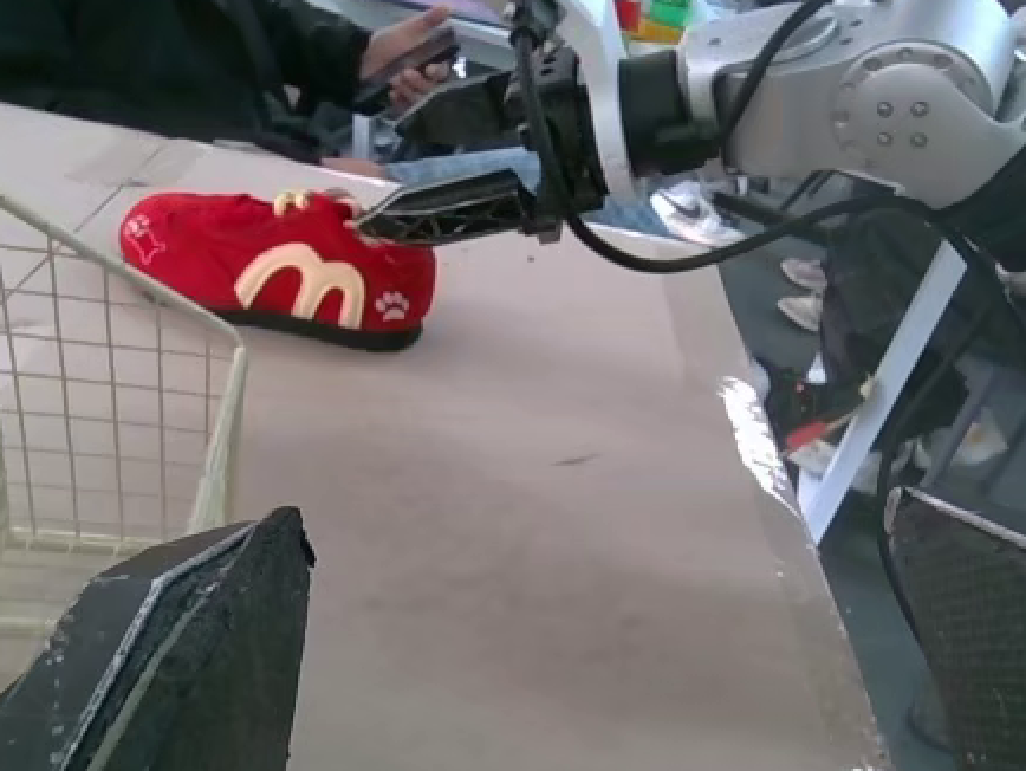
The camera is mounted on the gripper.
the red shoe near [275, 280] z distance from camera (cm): 46.3
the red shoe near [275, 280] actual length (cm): 15.8
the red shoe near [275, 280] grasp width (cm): 6.7
